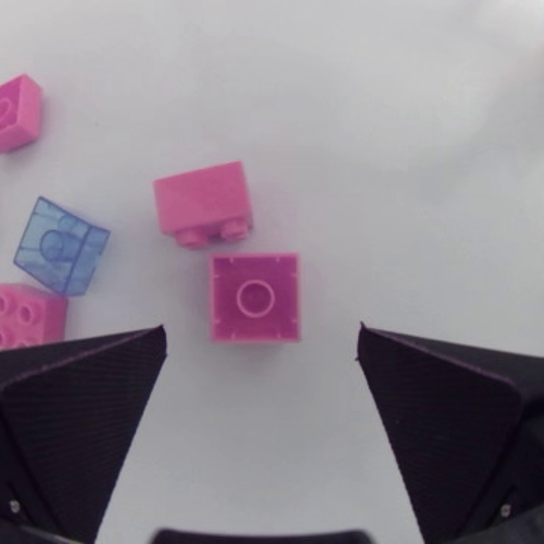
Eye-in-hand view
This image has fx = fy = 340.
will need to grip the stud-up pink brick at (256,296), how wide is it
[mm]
It measures about 31 mm.
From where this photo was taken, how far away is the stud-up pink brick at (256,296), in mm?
Approximately 122 mm.
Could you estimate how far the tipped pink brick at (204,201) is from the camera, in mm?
Maybe 112 mm.
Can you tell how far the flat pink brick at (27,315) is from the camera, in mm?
Roughly 121 mm.
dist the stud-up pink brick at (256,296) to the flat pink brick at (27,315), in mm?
Close to 100 mm.
